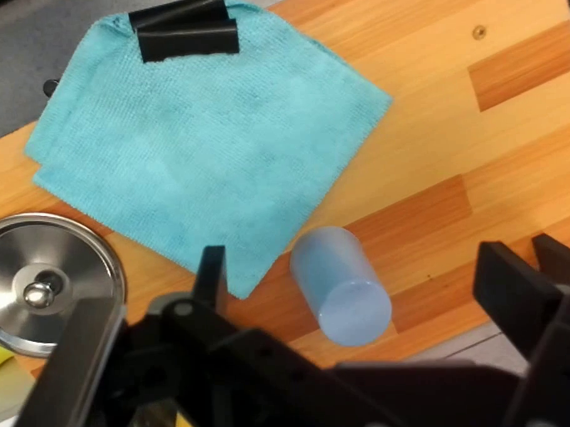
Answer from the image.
What's the camera's distance to the spot at (x=247, y=351)?
Approximately 90mm
What's the camera's distance to the shiny pot lid located at (x=41, y=265)?
Approximately 284mm
What's the camera's distance to the spot at (x=286, y=46)?
Approximately 246mm
What's the camera's distance to the spot at (x=350, y=298)?
Approximately 244mm
